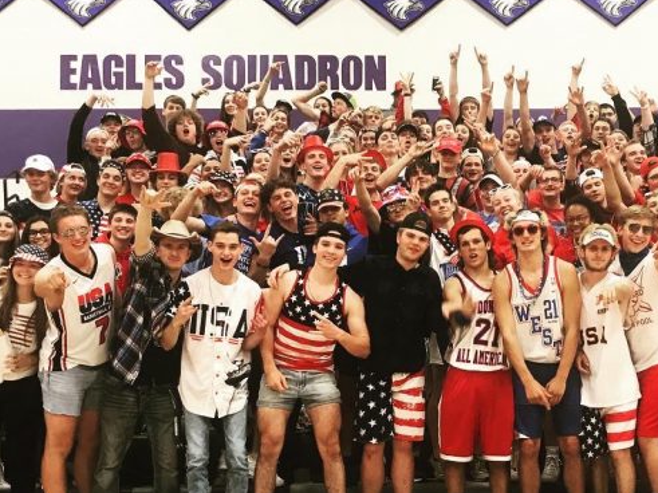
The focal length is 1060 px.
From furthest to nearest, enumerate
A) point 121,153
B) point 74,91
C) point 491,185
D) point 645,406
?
point 74,91
point 121,153
point 491,185
point 645,406

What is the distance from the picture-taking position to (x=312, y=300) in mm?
5436

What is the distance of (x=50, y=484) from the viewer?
5.28 m

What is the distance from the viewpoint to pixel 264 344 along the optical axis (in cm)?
541

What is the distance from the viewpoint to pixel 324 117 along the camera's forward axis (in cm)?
1000

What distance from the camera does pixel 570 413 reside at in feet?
17.4

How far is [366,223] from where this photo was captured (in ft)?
20.3

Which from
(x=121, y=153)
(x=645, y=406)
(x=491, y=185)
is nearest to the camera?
(x=645, y=406)

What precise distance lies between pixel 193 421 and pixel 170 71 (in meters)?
7.23

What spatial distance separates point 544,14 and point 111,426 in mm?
8097

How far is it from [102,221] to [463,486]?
2772 millimetres

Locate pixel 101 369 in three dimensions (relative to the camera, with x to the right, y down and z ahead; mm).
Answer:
(-1150, 623, 5391)

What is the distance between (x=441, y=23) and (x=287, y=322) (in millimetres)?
7122

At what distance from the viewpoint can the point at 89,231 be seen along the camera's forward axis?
214 inches

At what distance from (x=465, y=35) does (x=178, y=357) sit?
7.37 metres

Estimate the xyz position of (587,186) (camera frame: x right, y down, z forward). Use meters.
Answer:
(1.52, -0.35, 6.18)

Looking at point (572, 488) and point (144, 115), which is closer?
point (572, 488)

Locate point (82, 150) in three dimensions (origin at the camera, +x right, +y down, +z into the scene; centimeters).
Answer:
(-217, -84, 957)

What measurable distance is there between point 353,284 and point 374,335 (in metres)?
0.32

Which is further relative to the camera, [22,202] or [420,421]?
[22,202]

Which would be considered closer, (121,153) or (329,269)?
(329,269)

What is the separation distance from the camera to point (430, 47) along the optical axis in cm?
1182

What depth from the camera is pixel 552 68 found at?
1172 cm
